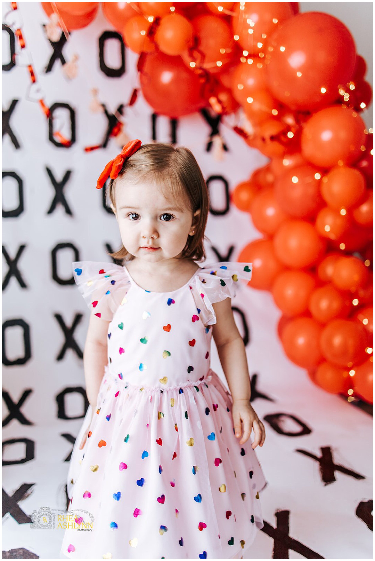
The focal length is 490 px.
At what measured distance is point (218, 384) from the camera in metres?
1.11

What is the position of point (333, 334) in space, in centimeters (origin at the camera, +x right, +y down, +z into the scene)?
(46, 17, 154)

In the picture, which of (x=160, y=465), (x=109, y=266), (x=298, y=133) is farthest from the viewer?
(x=298, y=133)

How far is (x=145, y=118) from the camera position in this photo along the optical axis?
1.79m

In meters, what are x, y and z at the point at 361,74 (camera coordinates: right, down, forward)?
(0.56, -0.66, 1.58)

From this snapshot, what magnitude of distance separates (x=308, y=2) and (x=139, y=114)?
0.74 m

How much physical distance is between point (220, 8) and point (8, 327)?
1.26 metres

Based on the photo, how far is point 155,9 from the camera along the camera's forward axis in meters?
1.43

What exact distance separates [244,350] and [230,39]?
0.98m

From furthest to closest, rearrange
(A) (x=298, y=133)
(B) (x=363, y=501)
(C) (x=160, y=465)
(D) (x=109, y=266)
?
(A) (x=298, y=133), (B) (x=363, y=501), (D) (x=109, y=266), (C) (x=160, y=465)

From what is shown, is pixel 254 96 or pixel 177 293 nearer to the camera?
pixel 177 293

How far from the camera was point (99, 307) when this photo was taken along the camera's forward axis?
1054 millimetres

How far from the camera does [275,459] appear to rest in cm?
151

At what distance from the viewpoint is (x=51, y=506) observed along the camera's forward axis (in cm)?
128

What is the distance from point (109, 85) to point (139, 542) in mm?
1455

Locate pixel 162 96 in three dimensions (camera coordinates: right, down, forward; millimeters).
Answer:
(-82, -610, 1621)

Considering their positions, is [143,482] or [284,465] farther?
[284,465]

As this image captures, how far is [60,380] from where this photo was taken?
5.89 ft

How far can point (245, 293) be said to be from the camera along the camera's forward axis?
1939mm

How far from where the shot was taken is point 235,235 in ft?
6.27

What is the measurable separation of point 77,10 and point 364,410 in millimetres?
1669

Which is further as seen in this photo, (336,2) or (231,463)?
(336,2)

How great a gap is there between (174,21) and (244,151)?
59 centimetres
